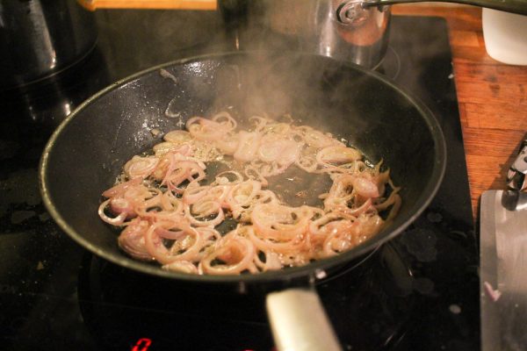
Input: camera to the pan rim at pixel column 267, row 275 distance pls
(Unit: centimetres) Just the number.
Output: 44
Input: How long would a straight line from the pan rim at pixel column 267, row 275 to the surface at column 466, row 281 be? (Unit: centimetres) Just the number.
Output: 16
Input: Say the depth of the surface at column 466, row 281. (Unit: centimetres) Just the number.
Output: 50
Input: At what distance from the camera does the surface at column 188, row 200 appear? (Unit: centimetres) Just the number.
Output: 56
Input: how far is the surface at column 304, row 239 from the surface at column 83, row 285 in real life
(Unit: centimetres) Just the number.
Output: 16
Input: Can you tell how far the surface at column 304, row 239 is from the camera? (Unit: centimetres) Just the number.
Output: 52
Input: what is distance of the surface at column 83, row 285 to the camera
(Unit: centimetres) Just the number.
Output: 51
